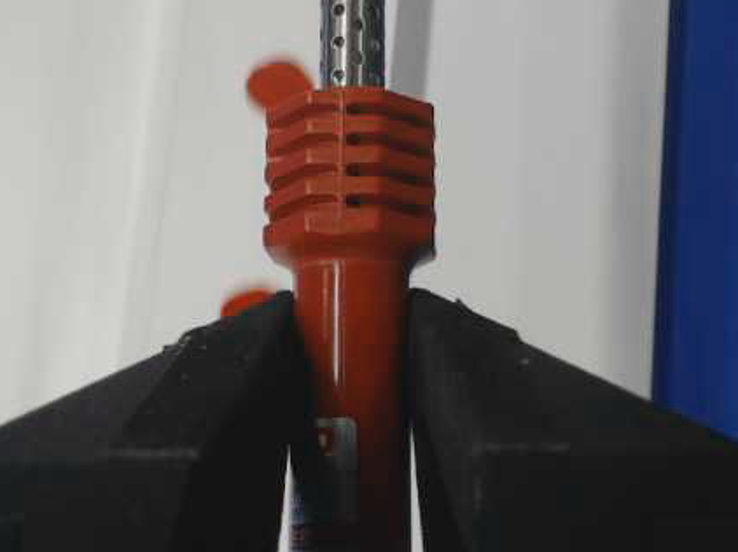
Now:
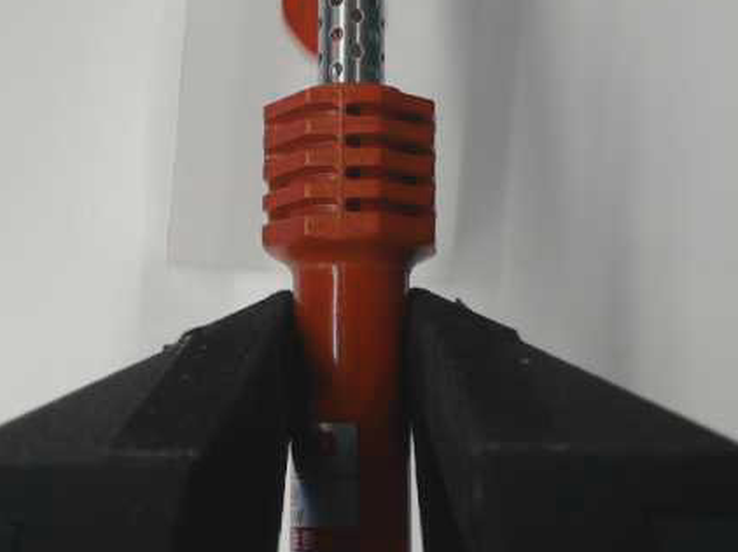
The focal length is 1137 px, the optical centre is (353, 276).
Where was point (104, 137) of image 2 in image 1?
hidden
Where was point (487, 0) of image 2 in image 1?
hidden
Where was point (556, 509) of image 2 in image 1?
on the gripper
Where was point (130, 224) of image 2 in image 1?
hidden
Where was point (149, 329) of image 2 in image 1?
out of view
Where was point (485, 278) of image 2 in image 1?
hidden
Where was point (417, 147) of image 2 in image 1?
on the gripper
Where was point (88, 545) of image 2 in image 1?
on the gripper
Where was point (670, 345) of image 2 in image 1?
out of view
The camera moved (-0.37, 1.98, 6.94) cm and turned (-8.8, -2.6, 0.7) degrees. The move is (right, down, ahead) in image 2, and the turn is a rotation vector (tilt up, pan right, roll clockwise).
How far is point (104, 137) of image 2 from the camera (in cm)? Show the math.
Same point in image 1: hidden, so can't triangulate
Estimated depth ≈ 22.9 cm
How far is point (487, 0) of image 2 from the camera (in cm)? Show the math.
Same point in image 1: hidden, so can't triangulate
Estimated depth ≈ 23.4 cm
